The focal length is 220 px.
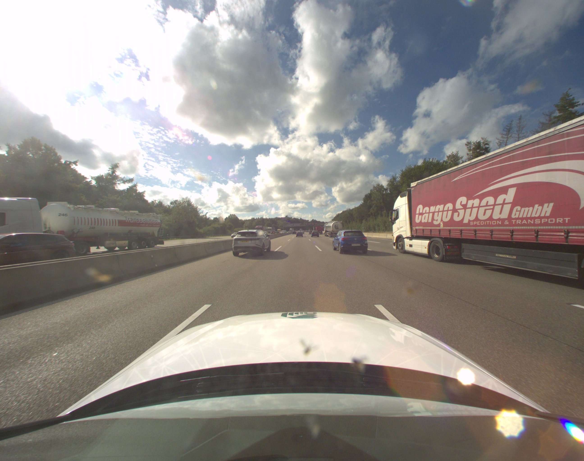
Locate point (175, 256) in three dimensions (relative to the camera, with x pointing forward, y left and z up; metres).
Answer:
(11.12, 6.14, -1.36)

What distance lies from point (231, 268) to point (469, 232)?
9.34 m

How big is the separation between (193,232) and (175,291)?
231 feet

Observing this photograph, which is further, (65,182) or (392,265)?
(65,182)

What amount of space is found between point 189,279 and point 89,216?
16.1 m

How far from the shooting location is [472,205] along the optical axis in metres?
8.05

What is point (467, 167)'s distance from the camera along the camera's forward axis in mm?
8269

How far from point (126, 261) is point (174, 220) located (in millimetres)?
60258

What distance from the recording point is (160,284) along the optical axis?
21.3 ft

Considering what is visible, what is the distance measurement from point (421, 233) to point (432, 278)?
5.60 metres

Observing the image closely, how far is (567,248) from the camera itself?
5701 mm

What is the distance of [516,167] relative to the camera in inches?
253

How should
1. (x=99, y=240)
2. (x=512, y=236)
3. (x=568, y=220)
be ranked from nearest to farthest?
1. (x=568, y=220)
2. (x=512, y=236)
3. (x=99, y=240)

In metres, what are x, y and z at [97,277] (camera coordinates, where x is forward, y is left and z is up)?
(6.68, 6.08, -1.46)

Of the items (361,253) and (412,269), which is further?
(361,253)

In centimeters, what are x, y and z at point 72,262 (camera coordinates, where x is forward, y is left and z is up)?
(610, 625, -92)

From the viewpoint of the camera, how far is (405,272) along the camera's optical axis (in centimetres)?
767

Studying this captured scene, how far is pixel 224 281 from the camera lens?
6634 millimetres

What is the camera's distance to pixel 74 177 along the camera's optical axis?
45.2 metres

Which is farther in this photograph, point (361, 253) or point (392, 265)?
point (361, 253)

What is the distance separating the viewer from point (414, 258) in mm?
11347

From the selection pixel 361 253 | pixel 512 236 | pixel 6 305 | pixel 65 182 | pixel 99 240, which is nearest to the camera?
pixel 6 305

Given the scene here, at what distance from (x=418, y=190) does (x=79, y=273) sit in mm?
14697
